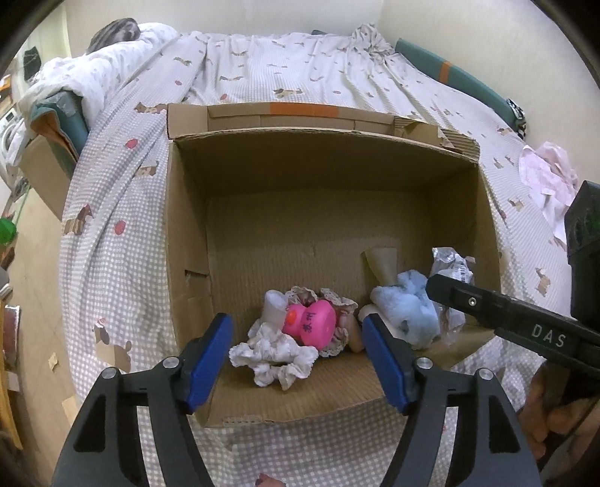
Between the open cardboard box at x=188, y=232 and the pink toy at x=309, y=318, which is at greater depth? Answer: The pink toy.
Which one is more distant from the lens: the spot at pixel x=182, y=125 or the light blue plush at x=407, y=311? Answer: The light blue plush at x=407, y=311.
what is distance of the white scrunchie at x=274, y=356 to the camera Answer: 15.7 centimeters.
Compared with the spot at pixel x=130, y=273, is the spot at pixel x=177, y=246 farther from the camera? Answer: No.
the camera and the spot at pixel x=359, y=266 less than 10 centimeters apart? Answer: No.
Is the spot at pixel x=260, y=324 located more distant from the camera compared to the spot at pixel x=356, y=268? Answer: No.
